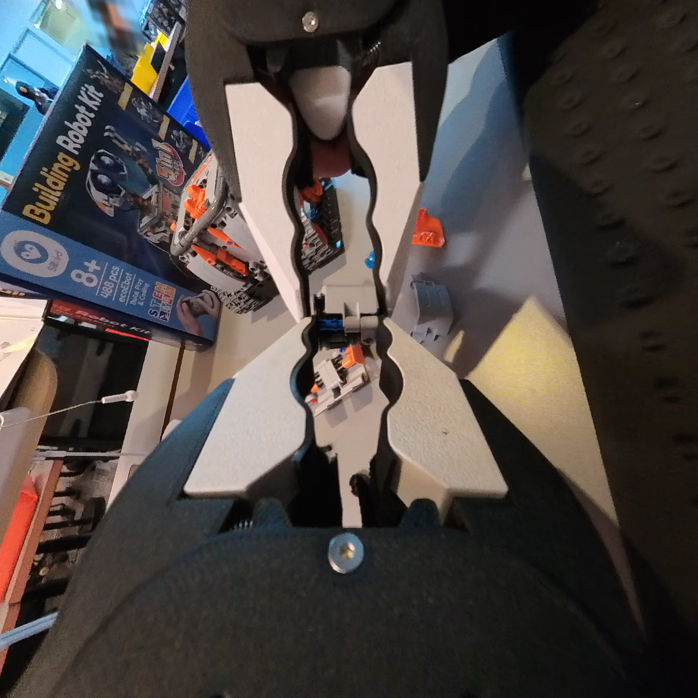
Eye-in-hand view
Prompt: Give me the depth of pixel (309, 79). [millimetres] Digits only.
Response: 123

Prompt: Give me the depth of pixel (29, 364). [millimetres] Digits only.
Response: 269

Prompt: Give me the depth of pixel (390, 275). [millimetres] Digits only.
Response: 135

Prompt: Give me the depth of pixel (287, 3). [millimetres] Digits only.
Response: 101

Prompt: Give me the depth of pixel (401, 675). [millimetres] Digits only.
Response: 38

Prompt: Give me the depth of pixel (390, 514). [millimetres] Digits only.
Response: 196

